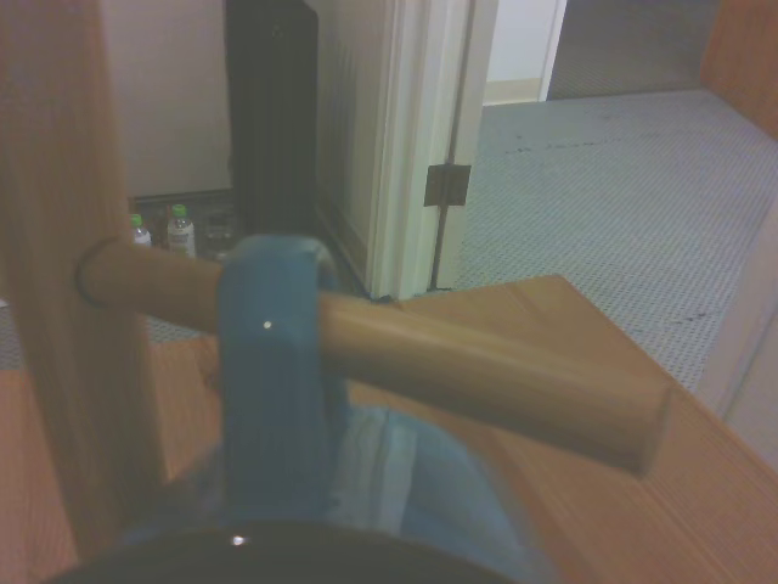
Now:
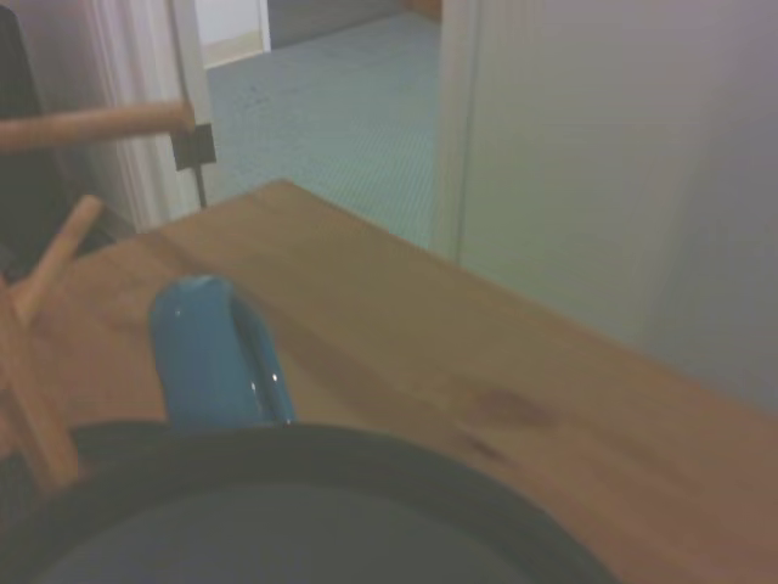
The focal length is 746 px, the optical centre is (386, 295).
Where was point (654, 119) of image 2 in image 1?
out of view
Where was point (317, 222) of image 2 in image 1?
[597, 349]
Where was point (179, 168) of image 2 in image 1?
[426, 204]
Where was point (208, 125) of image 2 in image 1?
[468, 167]
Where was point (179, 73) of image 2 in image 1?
[455, 110]
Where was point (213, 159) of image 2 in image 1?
[462, 203]
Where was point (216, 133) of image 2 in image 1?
[472, 176]
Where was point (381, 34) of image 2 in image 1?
[667, 107]
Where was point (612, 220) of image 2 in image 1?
out of view
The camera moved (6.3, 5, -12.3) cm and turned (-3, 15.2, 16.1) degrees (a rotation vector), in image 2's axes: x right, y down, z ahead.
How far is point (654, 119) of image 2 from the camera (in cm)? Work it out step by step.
Same point in image 1: out of view, so can't triangulate
Estimated depth ≈ 71.9 cm
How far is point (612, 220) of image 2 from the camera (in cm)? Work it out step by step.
Same point in image 1: out of view, so can't triangulate
Estimated depth ≈ 80.1 cm
